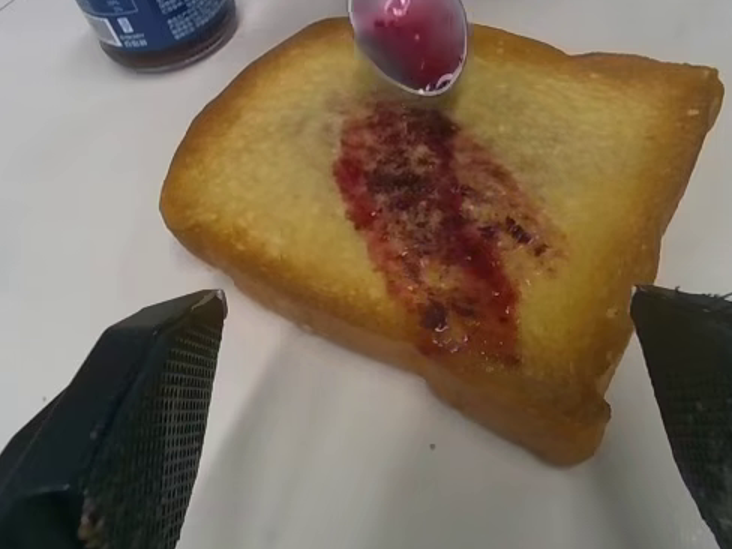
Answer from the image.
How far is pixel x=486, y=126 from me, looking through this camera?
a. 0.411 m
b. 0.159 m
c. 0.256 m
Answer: b. 0.159 m
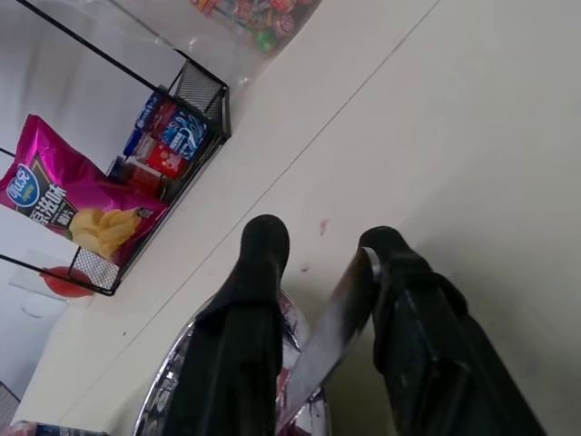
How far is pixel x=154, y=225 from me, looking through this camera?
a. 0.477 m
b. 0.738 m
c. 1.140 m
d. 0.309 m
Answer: a. 0.477 m
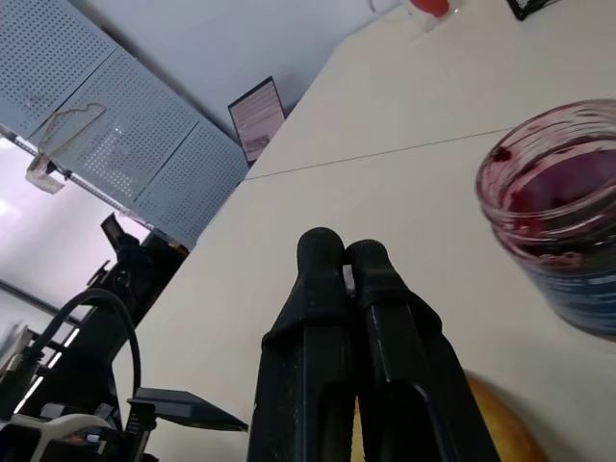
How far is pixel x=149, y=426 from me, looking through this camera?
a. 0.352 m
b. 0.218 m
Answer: b. 0.218 m
